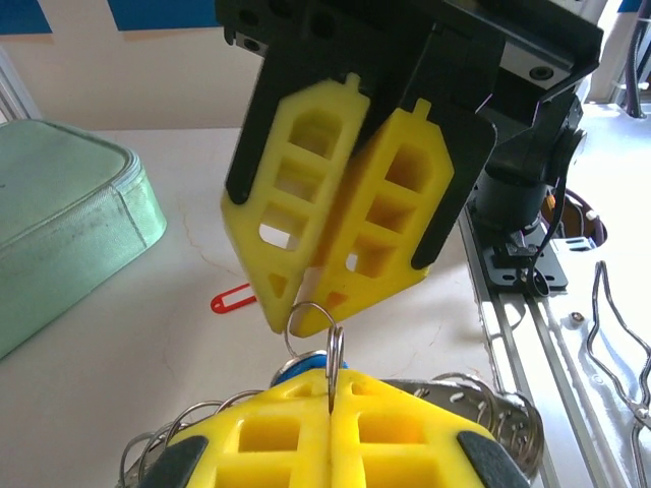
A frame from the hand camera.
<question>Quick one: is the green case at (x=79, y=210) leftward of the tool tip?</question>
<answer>yes</answer>
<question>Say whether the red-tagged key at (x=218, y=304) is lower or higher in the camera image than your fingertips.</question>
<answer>higher</answer>
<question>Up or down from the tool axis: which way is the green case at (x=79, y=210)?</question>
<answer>down</answer>
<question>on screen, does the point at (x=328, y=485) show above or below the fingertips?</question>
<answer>below</answer>
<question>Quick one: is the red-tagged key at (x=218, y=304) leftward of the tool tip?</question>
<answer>yes</answer>
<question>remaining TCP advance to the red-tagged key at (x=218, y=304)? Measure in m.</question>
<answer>0.235 m</answer>
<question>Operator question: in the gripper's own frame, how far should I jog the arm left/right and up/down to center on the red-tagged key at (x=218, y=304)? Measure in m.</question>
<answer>0.102 m to the left; 0.137 m down</answer>
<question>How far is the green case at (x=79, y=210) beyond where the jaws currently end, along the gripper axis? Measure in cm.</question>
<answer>25.6 cm</answer>
